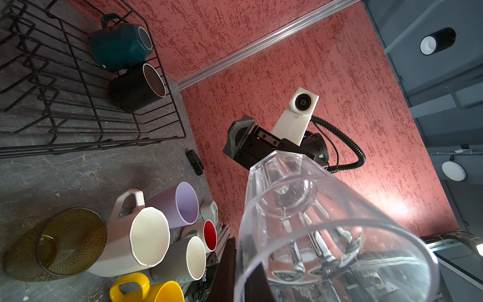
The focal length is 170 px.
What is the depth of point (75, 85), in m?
0.348
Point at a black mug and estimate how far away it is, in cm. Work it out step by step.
Position in the image: (136, 88)
Endpoints: (110, 100), (159, 76)
Span in pixels = √((159 − 110)² + (100 − 76)²) = 55 px
Physical span ≈ 12.9 cm
Distance = focal length × physical span / span in pixels = 170 × 12.9 / 55 = 39.9 cm
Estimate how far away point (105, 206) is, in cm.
33.1
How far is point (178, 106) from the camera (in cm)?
78.2
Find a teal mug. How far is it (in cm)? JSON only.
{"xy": [120, 44], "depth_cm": 38.5}
